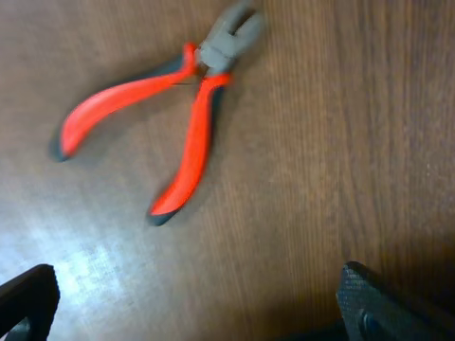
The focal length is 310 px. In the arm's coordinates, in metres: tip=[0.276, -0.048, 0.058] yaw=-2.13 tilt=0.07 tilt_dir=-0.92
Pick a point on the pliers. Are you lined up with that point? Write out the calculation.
Pliers: at (209, 61)
Where the gripper would land: (195, 194)
Gap right in the picture ≈ 0.005 m
Gap up in the picture ≈ 0.061 m
Picture right, in the arm's axes = (cos(yaw), sin(yaw)) = (cos(-2.13), sin(-2.13)) = (-0.531, -0.848)
Picture up, in the arm's axes = (-sin(yaw), cos(yaw)) = (0.848, -0.531)
Move = gap right * picture right + gap up * picture up = 0.005 * (-0.531, -0.848) + 0.061 * (0.848, -0.531) = (0.049, -0.037) m
Goal = tip + move = (0.276, -0.048) + (0.049, -0.037) = (0.325, -0.085) m
Length of the move = sqrt(0.049^2 + (-0.037)^2) = 0.061 m
Lined up (within 0.02 m)? 0.061 >= 0.02, so no
